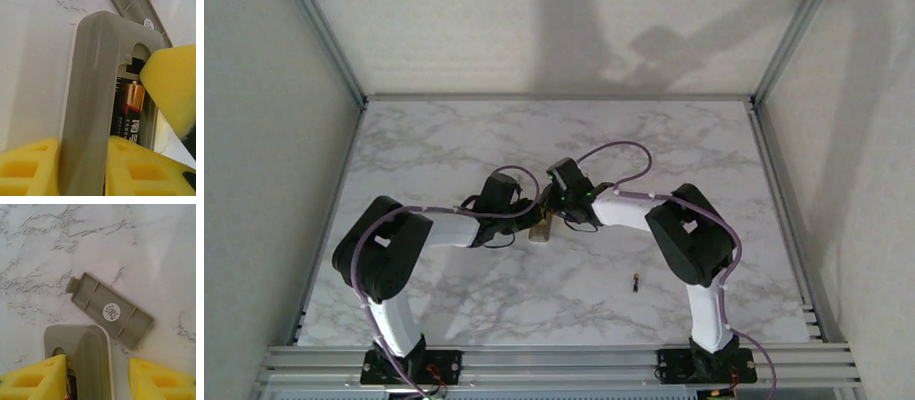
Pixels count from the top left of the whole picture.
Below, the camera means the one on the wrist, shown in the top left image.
### How far up or down in the gripper frame must the TCP shift to be aligned with the remote control at <93, 92>?
27 mm up

### how far sideways is the remote control at <93, 92> from the tool tip
5 mm to the right

### Quick one: depth of the remote control at <93, 92>?
85 mm

